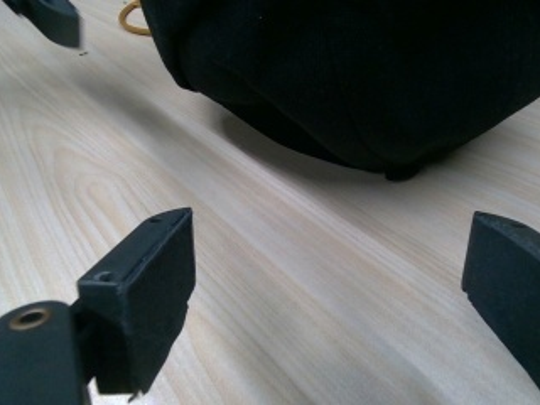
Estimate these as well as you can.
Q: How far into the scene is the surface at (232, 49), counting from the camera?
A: That's 131mm.
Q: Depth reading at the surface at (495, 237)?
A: Roughly 81mm.
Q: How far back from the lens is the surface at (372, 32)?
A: 117mm from the camera.
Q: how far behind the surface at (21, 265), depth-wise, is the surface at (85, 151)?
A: Depth difference is 60mm.
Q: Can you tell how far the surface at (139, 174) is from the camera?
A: 214mm or so.
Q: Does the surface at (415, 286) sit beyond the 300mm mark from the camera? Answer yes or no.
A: No
